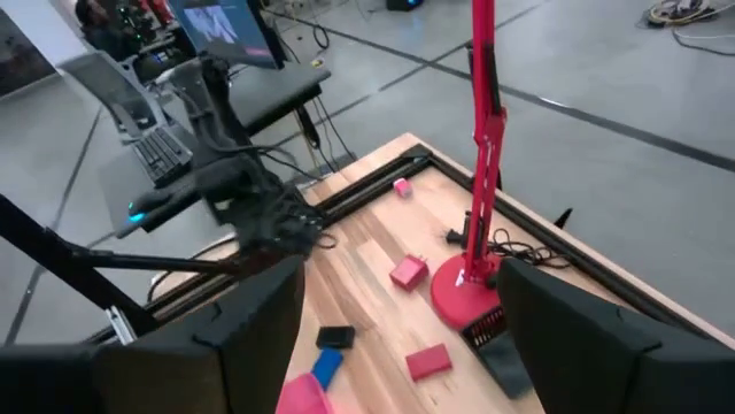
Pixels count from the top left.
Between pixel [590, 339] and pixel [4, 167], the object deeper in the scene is pixel [4, 167].
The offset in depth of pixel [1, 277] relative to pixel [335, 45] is -2.01m.
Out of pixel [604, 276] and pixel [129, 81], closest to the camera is pixel [604, 276].
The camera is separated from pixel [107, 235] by 2.87m.
